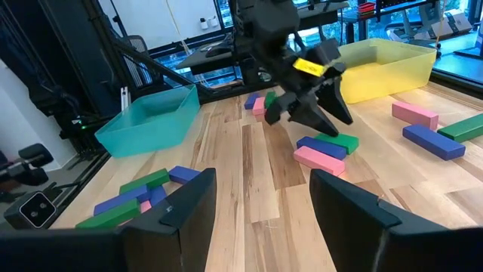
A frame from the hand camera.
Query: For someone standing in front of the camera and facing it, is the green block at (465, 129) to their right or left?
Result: left
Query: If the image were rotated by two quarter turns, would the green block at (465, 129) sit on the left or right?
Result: left
